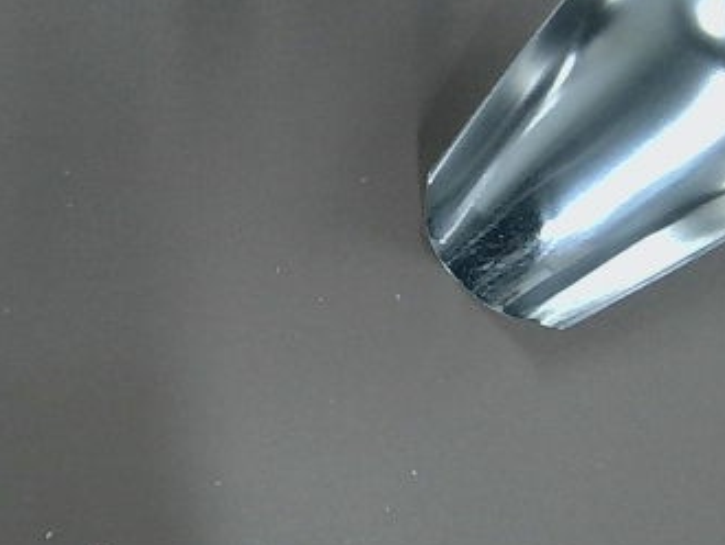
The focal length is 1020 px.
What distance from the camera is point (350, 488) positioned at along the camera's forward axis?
360mm

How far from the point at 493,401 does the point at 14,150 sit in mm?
191

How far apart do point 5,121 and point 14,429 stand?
0.361ft

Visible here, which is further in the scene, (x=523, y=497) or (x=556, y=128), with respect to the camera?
(x=523, y=497)

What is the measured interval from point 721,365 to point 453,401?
0.306 ft

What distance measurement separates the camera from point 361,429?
36.1 centimetres

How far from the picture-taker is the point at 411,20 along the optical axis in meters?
0.361

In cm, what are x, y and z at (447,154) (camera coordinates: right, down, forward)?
(2.8, -4.0, 35.2)

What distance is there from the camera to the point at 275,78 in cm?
35.8

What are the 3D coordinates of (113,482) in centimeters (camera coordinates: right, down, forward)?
(-8.9, 7.5, 35.5)

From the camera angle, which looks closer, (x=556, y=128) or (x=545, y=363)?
(x=556, y=128)

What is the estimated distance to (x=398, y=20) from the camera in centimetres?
36.1

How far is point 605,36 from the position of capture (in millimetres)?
340

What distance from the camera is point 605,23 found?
0.339m

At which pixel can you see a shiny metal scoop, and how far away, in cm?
(662,108), 34.2 cm

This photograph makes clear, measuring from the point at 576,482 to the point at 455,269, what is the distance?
0.286 ft

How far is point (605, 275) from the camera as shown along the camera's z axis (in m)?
0.347

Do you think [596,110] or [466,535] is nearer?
[596,110]
